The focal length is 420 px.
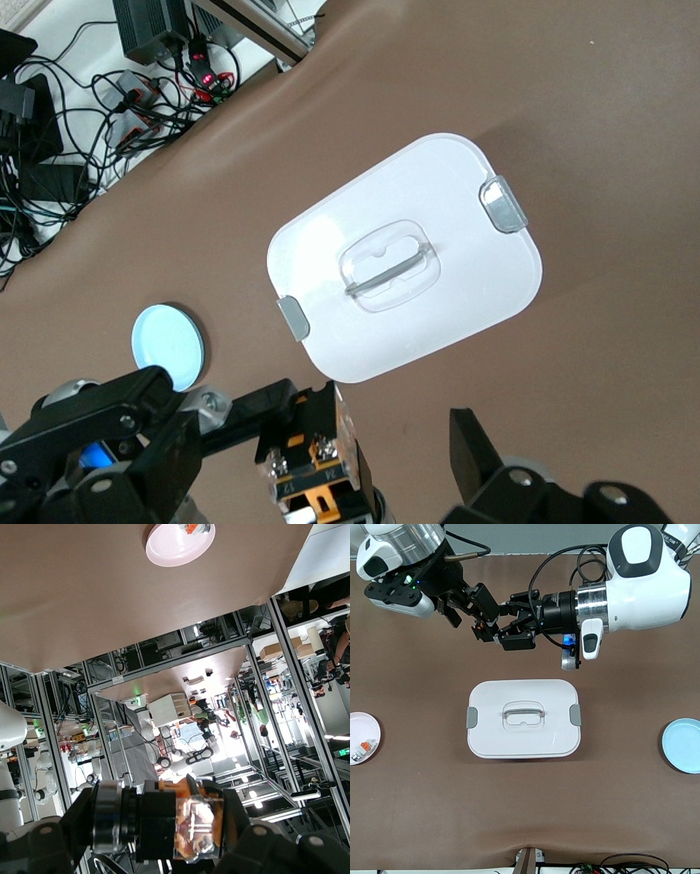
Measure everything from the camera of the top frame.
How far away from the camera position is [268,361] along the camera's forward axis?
80.1 cm

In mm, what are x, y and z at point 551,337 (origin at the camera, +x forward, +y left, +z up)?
(619, -293, -109)

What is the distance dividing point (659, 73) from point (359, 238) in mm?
440

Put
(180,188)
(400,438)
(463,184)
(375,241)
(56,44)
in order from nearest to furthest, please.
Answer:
(463,184)
(375,241)
(400,438)
(180,188)
(56,44)

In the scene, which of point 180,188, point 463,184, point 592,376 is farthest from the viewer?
point 180,188

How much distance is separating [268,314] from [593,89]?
0.625 m

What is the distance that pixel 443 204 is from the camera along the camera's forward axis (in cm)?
50.2

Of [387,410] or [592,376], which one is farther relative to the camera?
[387,410]

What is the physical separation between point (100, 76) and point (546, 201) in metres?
0.870

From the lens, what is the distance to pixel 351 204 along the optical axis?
0.542m

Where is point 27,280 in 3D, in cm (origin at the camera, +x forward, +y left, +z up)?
(103.1, 79.9, -4.0)

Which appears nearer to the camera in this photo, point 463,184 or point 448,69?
point 463,184

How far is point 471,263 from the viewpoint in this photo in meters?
0.498

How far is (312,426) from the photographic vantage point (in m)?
0.140

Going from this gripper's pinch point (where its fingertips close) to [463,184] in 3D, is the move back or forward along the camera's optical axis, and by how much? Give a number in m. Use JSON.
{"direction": "forward", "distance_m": 0.328}

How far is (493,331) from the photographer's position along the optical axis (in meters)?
0.648

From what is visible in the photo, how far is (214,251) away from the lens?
0.818 meters

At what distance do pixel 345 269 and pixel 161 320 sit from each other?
0.501m

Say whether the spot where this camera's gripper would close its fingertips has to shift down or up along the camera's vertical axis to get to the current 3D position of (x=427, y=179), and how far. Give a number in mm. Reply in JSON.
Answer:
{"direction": "up", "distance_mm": 160}

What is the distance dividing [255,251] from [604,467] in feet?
2.155

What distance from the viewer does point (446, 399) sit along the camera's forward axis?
2.247 feet

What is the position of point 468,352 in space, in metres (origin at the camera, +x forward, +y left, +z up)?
(0.664, -0.182, -0.139)

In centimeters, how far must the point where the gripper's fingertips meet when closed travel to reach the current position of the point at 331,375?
43.1

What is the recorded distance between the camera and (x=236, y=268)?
80.4 cm

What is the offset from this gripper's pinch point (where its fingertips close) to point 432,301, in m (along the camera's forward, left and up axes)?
(0.357, -0.109, 0.013)

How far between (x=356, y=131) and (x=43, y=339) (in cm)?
93.8
